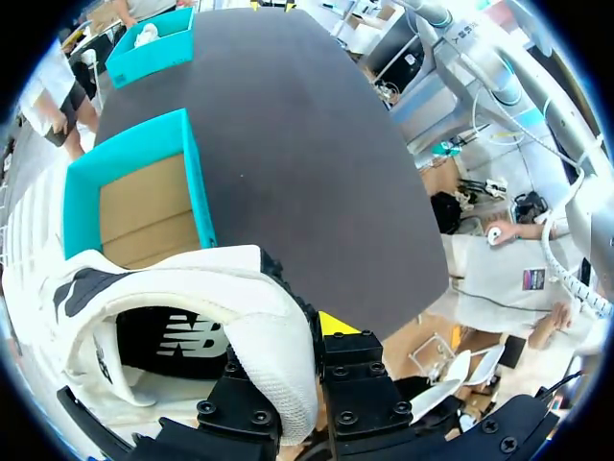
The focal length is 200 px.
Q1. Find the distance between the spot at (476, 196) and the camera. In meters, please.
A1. Estimated at 1.772 m.

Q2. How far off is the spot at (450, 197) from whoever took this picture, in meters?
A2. Approximately 1.547 m.

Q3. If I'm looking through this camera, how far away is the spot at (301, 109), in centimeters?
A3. Roughly 49.0 cm.

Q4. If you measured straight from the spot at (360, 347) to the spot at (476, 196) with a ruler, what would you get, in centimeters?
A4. roughly 270.3 cm

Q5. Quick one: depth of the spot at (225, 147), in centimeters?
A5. Estimated at 41.3 cm.

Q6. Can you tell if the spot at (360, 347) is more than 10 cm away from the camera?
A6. Nope.

